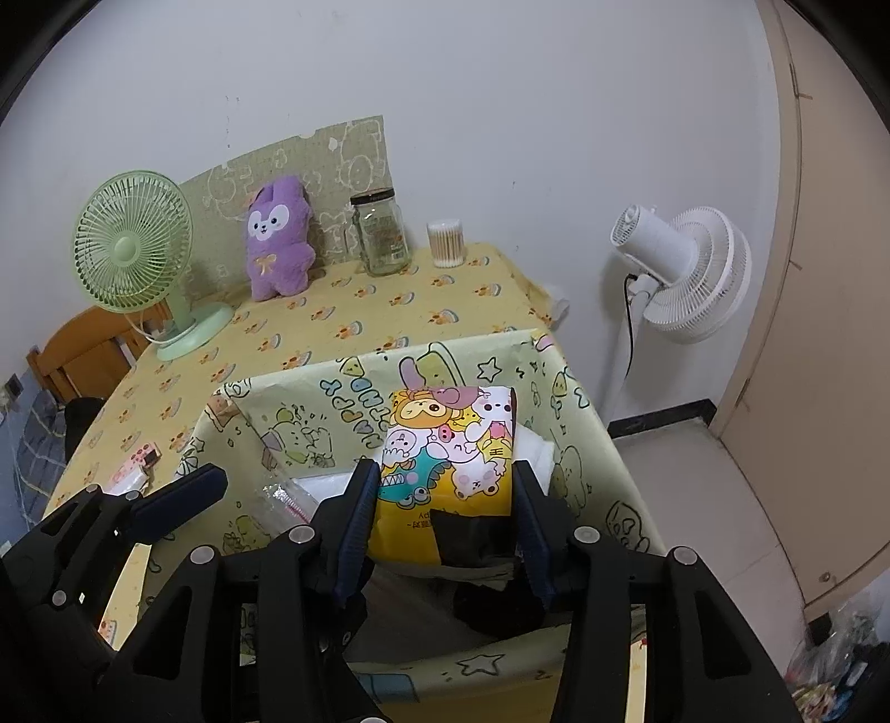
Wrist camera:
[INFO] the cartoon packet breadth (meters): 0.043
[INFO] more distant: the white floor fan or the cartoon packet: white floor fan
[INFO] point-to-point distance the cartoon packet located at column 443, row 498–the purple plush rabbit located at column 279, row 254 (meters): 0.551
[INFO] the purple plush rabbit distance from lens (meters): 0.508
